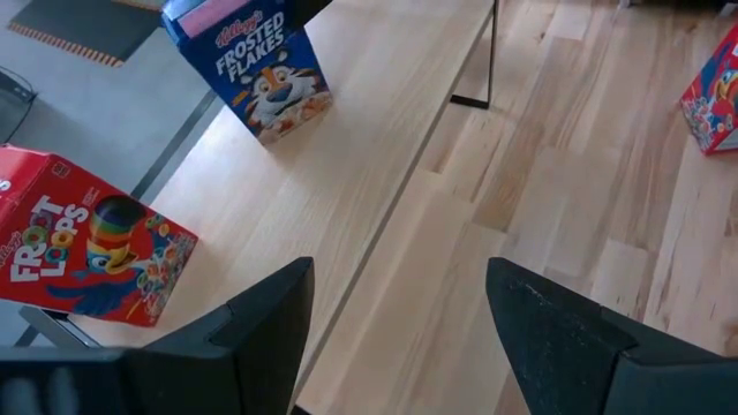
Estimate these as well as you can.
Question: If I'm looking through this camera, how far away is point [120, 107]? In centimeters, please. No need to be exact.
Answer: 203

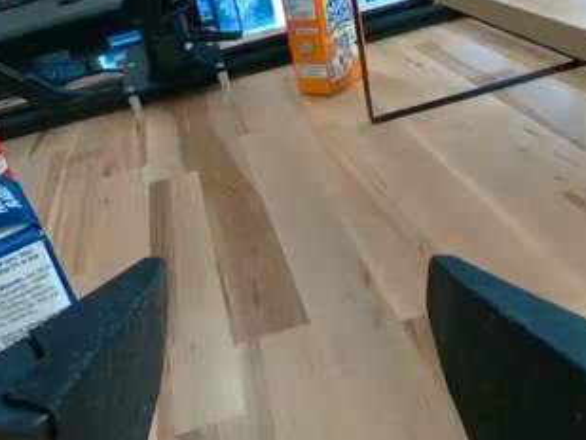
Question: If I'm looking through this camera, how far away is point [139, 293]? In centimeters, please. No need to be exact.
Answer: 9

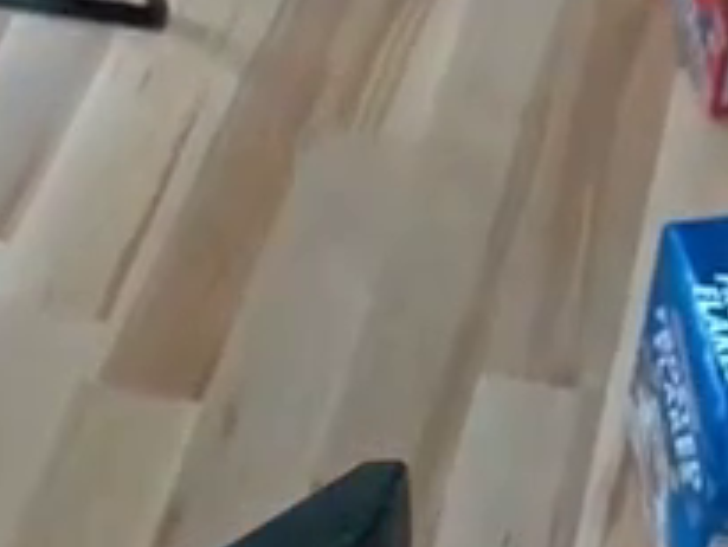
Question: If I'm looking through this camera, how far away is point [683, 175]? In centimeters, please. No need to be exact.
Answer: 42

